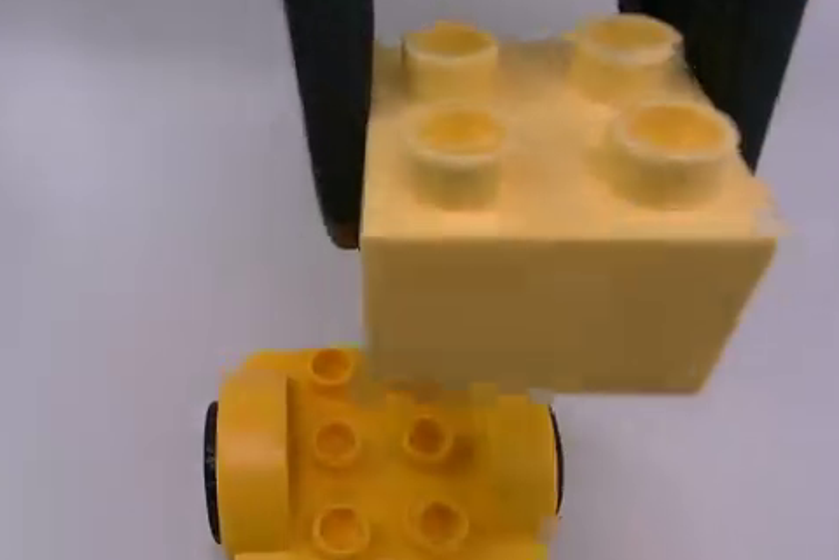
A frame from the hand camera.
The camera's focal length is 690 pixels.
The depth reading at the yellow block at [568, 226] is 5.2 cm.
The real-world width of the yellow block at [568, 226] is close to 3.1 cm.
